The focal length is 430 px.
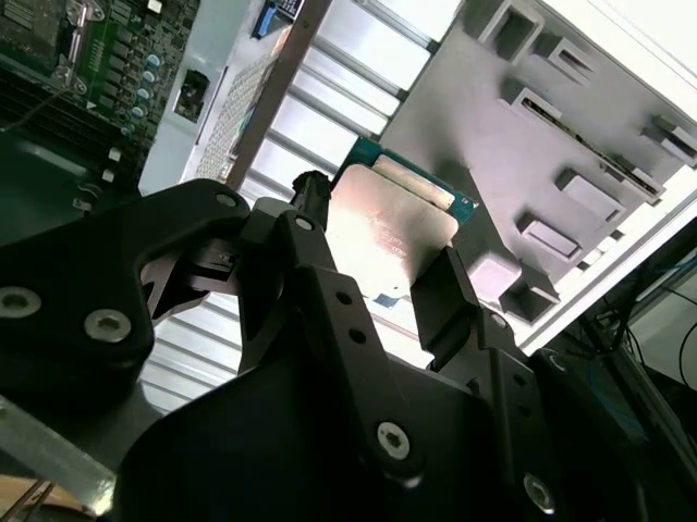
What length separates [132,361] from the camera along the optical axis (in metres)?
0.064

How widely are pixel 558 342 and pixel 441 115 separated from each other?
1.472 m

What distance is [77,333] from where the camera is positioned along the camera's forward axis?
0.204 feet

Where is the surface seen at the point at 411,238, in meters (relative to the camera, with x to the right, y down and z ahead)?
(0.022, -0.006, 0.148)

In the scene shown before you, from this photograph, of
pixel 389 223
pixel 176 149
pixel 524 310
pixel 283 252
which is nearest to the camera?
pixel 283 252

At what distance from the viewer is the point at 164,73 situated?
1.010 ft

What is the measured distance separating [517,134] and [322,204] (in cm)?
25.8

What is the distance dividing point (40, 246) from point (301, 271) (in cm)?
4.7

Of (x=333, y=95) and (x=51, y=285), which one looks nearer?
(x=51, y=285)

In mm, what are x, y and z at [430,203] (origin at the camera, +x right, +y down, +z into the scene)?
(28, -18, 146)

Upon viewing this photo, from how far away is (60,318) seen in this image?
0.063 meters

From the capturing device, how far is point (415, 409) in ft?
0.264

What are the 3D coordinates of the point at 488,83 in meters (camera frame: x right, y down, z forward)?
(0.104, -0.128, 0.315)

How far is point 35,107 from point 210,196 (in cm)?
31.1

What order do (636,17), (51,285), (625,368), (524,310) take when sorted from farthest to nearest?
(625,368)
(524,310)
(636,17)
(51,285)

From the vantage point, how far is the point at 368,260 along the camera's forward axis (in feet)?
0.500

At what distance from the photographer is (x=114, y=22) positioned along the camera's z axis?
292mm

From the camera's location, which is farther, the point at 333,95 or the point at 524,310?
the point at 524,310

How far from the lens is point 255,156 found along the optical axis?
34.3 centimetres

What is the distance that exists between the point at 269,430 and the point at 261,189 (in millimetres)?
329

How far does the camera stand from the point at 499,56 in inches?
11.44

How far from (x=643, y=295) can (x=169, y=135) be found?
132.7cm
